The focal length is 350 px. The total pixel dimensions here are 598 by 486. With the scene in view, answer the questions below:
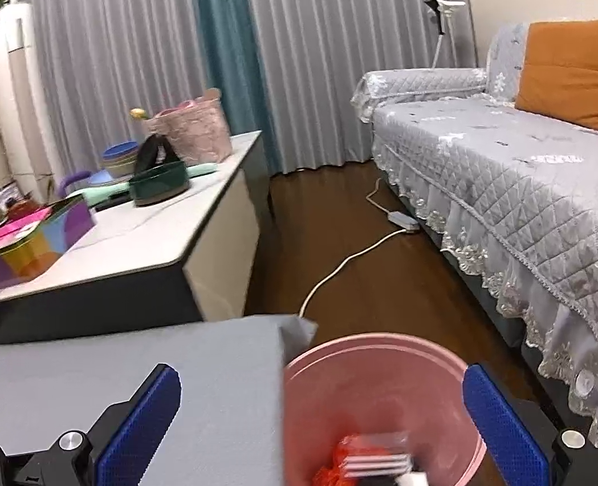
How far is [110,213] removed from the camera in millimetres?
734

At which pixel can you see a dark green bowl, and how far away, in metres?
[158,182], 0.686 metres

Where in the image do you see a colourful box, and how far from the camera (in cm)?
(30, 239), 46.7 cm

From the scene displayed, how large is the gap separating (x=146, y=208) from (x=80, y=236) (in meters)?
0.153

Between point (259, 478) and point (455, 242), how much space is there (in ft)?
2.260

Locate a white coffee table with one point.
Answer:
[161, 234]

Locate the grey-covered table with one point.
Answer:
[184,410]

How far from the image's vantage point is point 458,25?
5.777 feet

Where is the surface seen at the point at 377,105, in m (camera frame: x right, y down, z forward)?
(0.365, -0.662, 1.554)

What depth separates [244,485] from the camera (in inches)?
9.34

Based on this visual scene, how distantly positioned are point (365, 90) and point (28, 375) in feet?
5.614

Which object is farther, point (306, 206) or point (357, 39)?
point (357, 39)

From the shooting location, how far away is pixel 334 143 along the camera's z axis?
87.02 inches

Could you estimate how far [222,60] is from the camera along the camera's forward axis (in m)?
1.865

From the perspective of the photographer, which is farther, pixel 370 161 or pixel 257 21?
pixel 370 161

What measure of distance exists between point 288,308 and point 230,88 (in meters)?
1.536

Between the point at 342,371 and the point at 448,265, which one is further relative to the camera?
the point at 448,265

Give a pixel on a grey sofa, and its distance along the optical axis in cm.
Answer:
[577, 205], 35.9 cm

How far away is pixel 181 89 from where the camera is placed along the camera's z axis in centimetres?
199.3

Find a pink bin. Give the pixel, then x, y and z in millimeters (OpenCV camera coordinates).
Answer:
(378,371), at (103, 167, 429)

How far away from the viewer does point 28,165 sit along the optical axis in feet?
5.310

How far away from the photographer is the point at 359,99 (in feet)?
5.477

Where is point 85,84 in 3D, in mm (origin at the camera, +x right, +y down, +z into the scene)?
(-1470, -1111, 1908)
